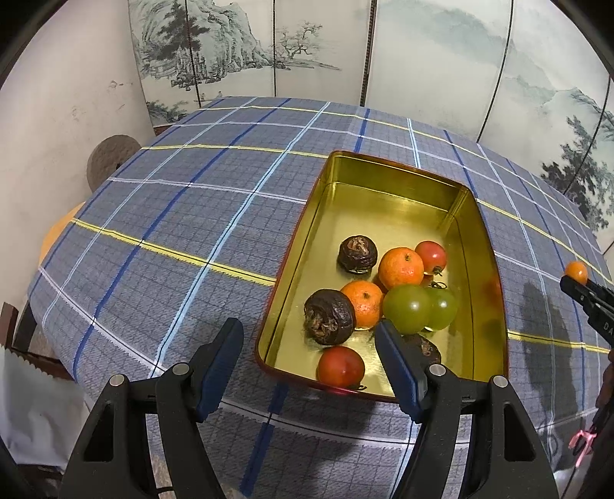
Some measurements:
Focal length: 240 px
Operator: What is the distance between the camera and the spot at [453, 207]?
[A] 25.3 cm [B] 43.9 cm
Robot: [A]
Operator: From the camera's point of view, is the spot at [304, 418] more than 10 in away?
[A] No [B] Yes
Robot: [A]
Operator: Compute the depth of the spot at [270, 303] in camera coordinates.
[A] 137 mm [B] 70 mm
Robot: [A]
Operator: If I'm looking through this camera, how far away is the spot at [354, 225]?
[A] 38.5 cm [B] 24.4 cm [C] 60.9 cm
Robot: [B]
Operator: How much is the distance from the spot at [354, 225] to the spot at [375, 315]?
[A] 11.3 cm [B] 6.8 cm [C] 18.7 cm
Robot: [A]
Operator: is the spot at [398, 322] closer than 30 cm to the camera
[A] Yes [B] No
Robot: [A]
